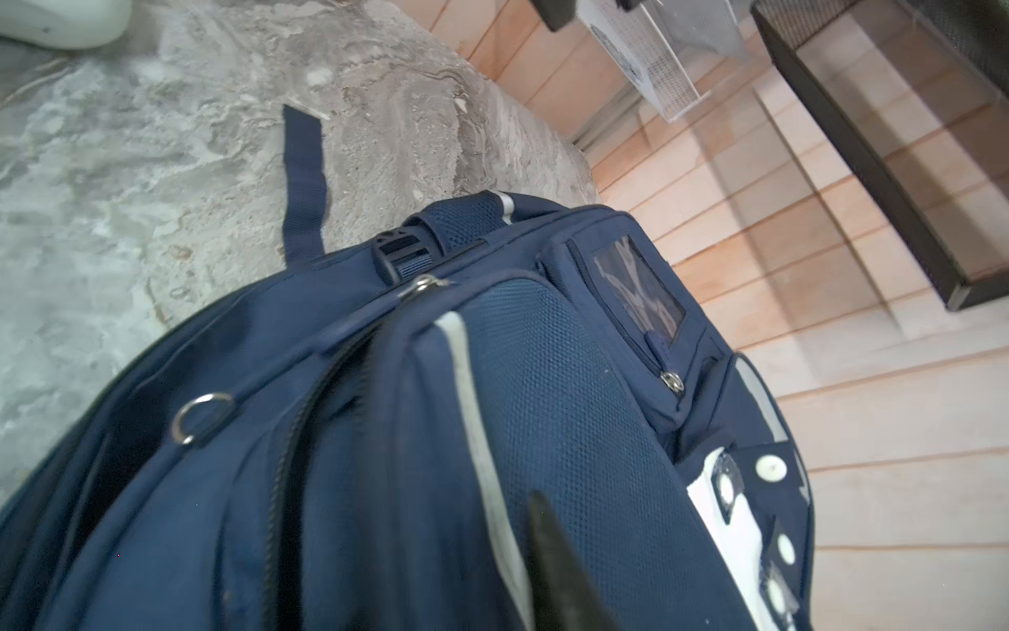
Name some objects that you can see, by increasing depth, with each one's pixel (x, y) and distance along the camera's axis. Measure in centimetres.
white plastic object: [775, 594]; 18.9 cm
white plastic object: [726, 490]; 19.2 cm
white plastic object: [770, 468]; 19.6 cm
white plastic object: [786, 550]; 20.9 cm

